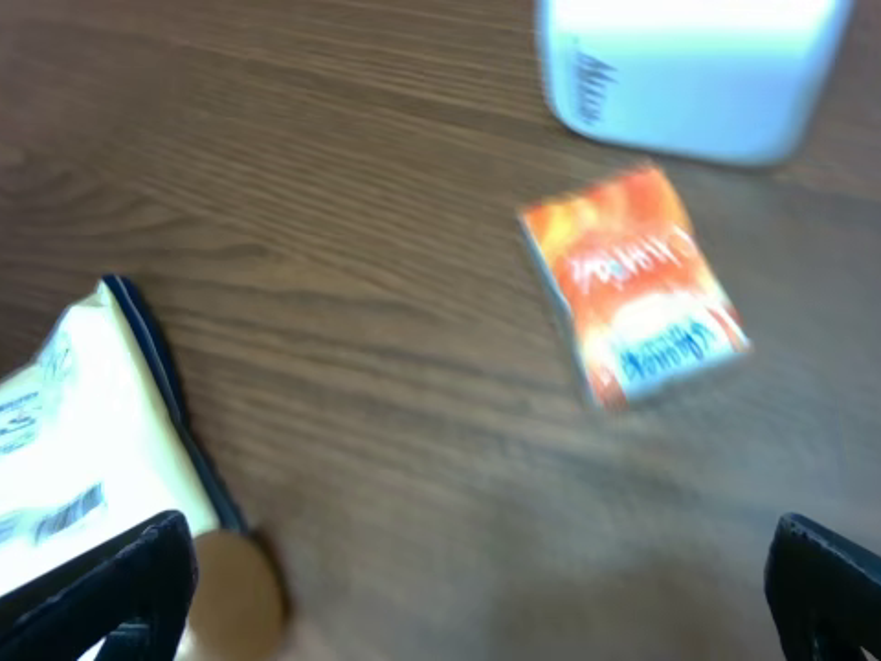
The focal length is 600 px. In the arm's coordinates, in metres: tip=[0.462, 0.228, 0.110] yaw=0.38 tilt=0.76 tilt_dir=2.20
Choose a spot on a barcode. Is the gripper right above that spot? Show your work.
Barcode: pixel (68, 515)
Where the gripper would land: (558, 530)
Error right in the picture ~ -0.172 m
Error up in the picture ~ 0.004 m
Picture right, in the arm's axes = (cos(yaw), sin(yaw)) = (cos(0.38), sin(0.38)) = (0.929, 0.371)
Picture up, in the arm's axes = (-sin(yaw), cos(yaw)) = (-0.371, 0.929)
Move = error right * picture right + error up * picture up = -0.172 * (0.929, 0.371) + 0.004 * (-0.371, 0.929) = (-0.161, -0.060) m
Goal = tip + move = (0.462, 0.228) + (-0.161, -0.060) = (0.301, 0.168) m
Distance to move = sqrt((-0.161)**2 + (-0.060)**2) = 0.172 m
Lined up (within 0.02 m)? 0.172 >= 0.02, so no
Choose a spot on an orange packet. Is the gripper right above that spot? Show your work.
Orange packet: pixel (652, 320)
Where the gripper would land: (558, 530)
Error right in the picture ~ 0.035 m
Error up in the picture ~ 0.063 m
Picture right, in the arm's axes = (cos(yaw), sin(yaw)) = (cos(0.38), sin(0.38)) = (0.929, 0.371)
Picture up, in the arm's axes = (-sin(yaw), cos(yaw)) = (-0.371, 0.929)
Move = error right * picture right + error up * picture up = 0.035 * (0.929, 0.371) + 0.063 * (-0.371, 0.929) = (0.009, 0.072) m
Goal = tip + move = (0.462, 0.228) + (0.009, 0.072) = (0.471, 0.300) m
Distance to move = sqrt(0.009**2 + 0.072**2) = 0.073 m
Lined up (within 0.02 m)? 0.073 >= 0.02, so no
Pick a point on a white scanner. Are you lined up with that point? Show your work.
White scanner: pixel (680, 76)
Where the gripper would land: (558, 530)
Error right in the picture ~ 0.050 m
Error up in the picture ~ 0.145 m
Picture right, in the arm's axes = (cos(yaw), sin(yaw)) = (cos(0.38), sin(0.38)) = (0.929, 0.371)
Picture up, in the arm's axes = (-sin(yaw), cos(yaw)) = (-0.371, 0.929)
Move = error right * picture right + error up * picture up = 0.050 * (0.929, 0.371) + 0.145 * (-0.371, 0.929) = (-0.007, 0.153) m
Goal = tip + move = (0.462, 0.228) + (-0.007, 0.153) = (0.455, 0.381) m
Distance to move = sqrt((-0.007)**2 + 0.153**2) = 0.153 m
Lined up (within 0.02 m)? 0.153 >= 0.02, so no
